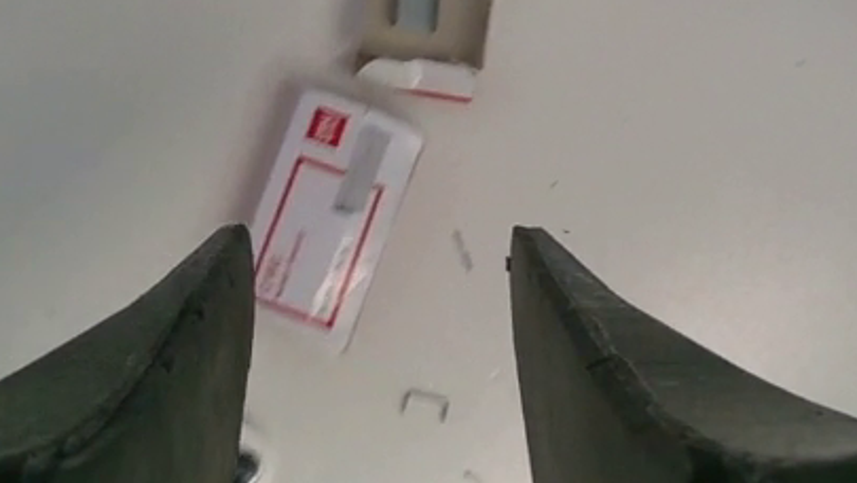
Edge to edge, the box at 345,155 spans 0.036 m.
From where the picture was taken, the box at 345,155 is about 0.259 m away.
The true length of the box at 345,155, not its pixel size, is 0.063 m.
